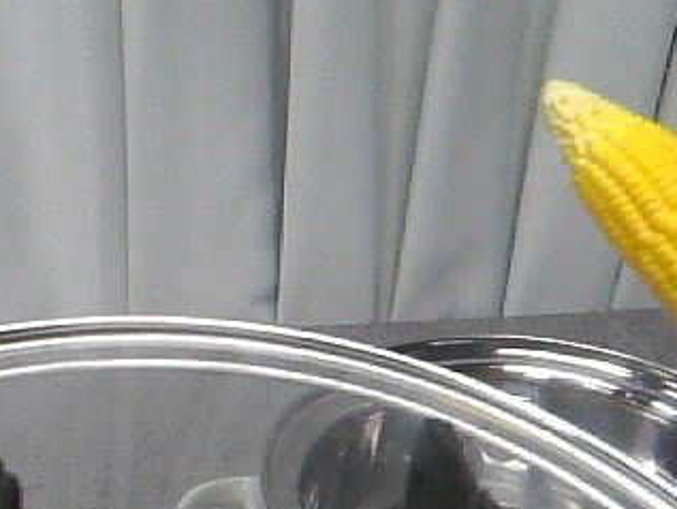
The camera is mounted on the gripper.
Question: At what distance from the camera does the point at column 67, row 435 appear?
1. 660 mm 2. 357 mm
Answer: 1

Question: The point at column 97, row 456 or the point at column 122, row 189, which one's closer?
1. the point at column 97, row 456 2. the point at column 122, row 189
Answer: 1

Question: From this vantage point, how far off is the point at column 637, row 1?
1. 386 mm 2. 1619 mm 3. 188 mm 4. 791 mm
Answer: 4

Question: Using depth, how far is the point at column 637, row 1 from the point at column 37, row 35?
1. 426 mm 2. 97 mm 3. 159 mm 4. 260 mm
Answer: 1

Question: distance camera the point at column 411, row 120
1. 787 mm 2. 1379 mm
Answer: 1

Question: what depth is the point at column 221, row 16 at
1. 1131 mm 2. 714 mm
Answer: 2

